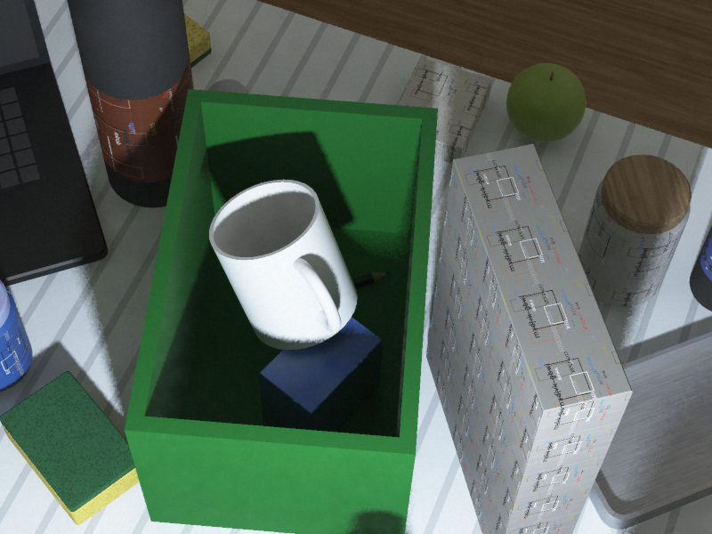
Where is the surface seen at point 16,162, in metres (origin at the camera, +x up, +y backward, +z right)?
(0.095, -1.249, -0.309)

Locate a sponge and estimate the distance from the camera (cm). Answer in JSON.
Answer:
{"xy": [71, 447], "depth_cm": 107.8}

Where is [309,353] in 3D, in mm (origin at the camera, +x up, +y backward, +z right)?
(-68, -1067, -36)

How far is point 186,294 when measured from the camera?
43.13 inches

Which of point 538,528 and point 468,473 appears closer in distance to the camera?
point 538,528

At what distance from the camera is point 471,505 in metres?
1.096

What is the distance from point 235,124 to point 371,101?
23.2 centimetres

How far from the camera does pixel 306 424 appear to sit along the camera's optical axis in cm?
106.3

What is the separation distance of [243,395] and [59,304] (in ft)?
0.606

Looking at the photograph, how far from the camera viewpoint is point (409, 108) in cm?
109.1

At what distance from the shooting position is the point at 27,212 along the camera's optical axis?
1.221 metres

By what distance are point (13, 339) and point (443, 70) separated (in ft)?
1.562

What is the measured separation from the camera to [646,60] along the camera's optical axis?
7.251 feet

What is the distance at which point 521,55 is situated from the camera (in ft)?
7.254

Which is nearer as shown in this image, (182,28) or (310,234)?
(310,234)

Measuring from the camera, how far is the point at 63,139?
126.4 centimetres

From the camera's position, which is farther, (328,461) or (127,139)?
(127,139)

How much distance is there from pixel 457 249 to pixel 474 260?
4.8cm
